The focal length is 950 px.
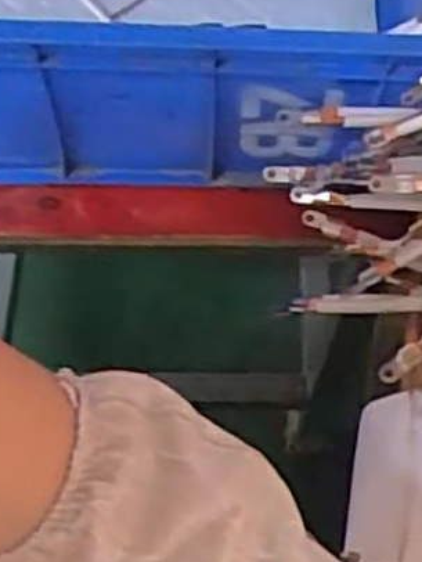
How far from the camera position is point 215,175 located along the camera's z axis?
0.775 m

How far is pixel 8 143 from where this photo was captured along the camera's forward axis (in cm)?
74.5

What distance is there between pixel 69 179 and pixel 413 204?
0.277 meters

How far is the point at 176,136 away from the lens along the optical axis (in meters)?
0.729

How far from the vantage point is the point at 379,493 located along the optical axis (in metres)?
0.612

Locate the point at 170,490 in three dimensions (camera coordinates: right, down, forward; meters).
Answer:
(-0.014, 0.075, 0.353)

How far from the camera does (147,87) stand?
2.172 ft

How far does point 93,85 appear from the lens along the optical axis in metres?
0.659

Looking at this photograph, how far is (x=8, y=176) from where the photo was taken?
77.6 centimetres

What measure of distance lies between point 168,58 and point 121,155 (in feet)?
0.471

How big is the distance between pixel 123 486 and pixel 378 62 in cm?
38.4

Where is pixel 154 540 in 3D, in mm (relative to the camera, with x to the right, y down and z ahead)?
(-19, 89, 342)

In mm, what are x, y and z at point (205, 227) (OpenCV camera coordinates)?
(-4, -43, 762)

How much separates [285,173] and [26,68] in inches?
8.20

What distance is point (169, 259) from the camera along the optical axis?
1.246 m

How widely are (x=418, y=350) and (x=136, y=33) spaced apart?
27.5cm

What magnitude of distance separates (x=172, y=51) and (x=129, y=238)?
202mm

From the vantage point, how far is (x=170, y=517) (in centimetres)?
34.6
